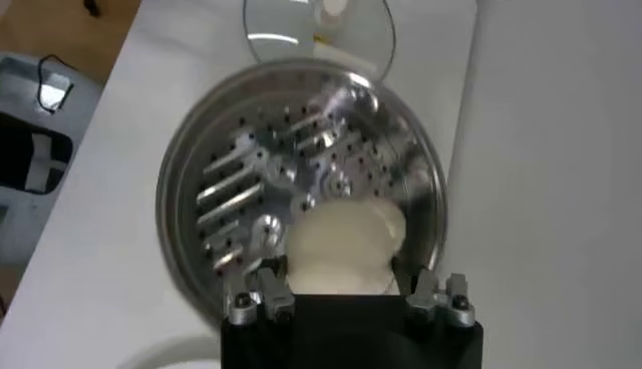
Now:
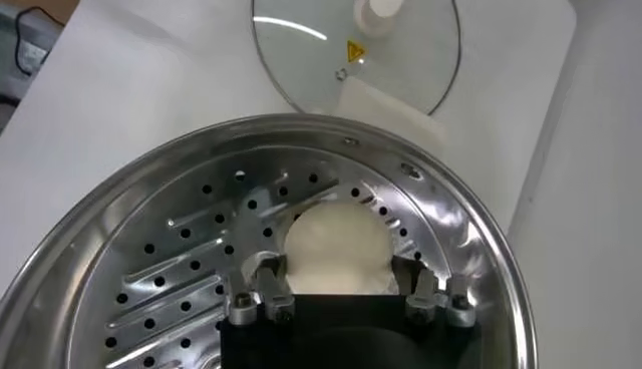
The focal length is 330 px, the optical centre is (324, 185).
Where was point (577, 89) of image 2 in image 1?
[485, 50]
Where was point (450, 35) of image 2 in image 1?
[386, 23]
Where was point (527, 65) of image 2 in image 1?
[446, 38]
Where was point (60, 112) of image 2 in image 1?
[124, 106]
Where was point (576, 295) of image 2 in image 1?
[495, 179]
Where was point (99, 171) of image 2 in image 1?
[155, 142]
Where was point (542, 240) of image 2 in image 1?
[474, 155]
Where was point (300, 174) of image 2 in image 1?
[295, 107]
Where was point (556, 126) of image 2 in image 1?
[475, 78]
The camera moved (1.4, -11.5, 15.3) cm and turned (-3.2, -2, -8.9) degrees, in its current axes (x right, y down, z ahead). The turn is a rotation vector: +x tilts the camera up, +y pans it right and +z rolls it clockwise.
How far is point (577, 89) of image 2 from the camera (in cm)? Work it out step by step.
Match in image 1: (485, 50)
Lens distortion: small
With the camera's turn undone = (485, 50) rotated by (3.2, 2, 8.9) degrees = (525, 54)
Shift in x = 525 - 577 = -52 px
Pixels from centre = 525 - 324 = 201 px
Depth = (focal length · move right - pixels from centre · move ahead) / shift = (330 · 1.4 - 201 · 15.3) / (-52) = (462 - 3075.3) / (-52) = -2613.3 / (-52) = 50.3 cm
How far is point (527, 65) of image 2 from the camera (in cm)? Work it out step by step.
Match in image 1: (446, 38)
Lens distortion: small
With the camera's turn undone = (446, 38) rotated by (3.2, 2, 8.9) degrees = (486, 36)
Shift in x = 486 - 527 = -41 px
Pixels from centre = 486 - 324 = 162 px
Depth = (focal length · move right - pixels from centre · move ahead) / shift = (330 · 1.4 - 162 · 15.3) / (-41) = (462 - 2478.6) / (-41) = -2016.6 / (-41) = 49.2 cm
